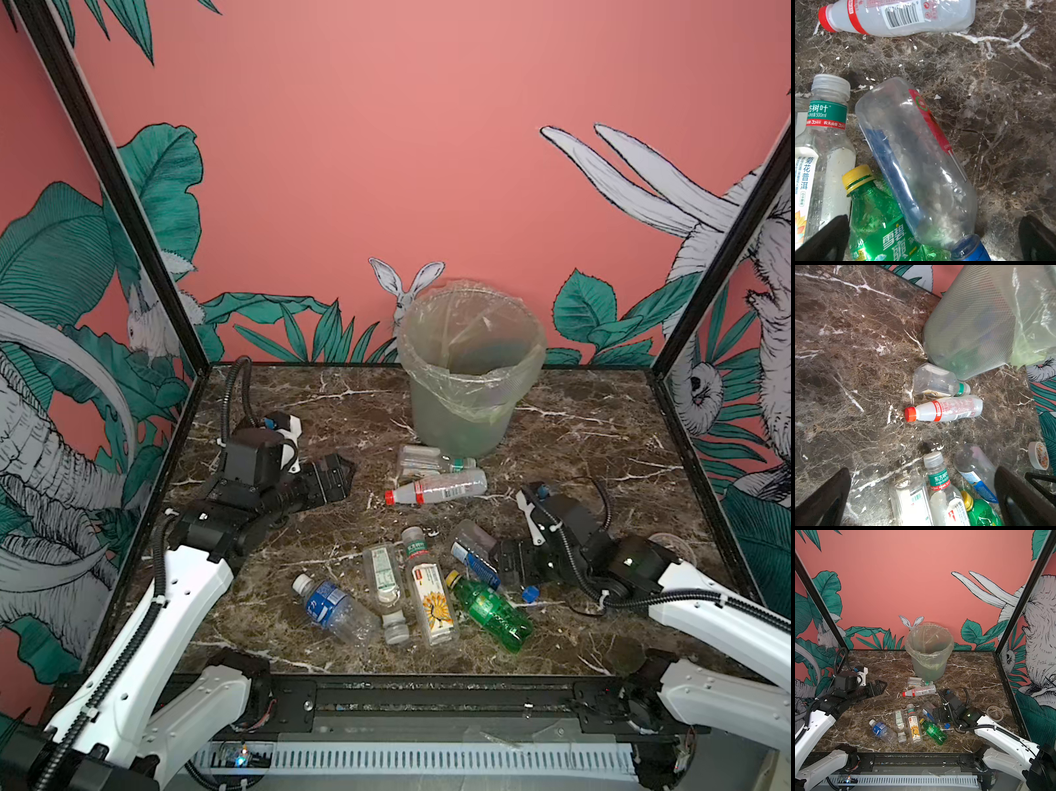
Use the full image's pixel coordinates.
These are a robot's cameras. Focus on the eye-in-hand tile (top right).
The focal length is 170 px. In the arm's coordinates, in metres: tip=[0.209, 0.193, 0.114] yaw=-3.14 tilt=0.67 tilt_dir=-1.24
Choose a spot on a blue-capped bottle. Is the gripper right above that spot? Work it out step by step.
Blue-capped bottle: at (915, 159)
Going straight down, the gripper lands at: (944, 205)
Gap right in the picture ≈ -0.022 m
Gap up in the picture ≈ 0.033 m
Picture right, in the arm's axes = (cos(yaw), sin(yaw)) = (cos(-3.14), sin(-3.14)) = (-1.000, -0.002)
Picture up, in the arm's axes = (-sin(yaw), cos(yaw)) = (0.002, -1.000)
Move = gap right · picture right + gap up · picture up = -0.022 · (-1.000, -0.002) + 0.033 · (0.002, -1.000) = (0.022, -0.033) m
New position = tip + move = (0.209, 0.193) + (0.022, -0.033) = (0.231, 0.160) m
Length of the move = √(0.022² + (-0.033)²) = 0.040 m
Lined up (within 0.02 m)? 0.040 ≥ 0.02, so no
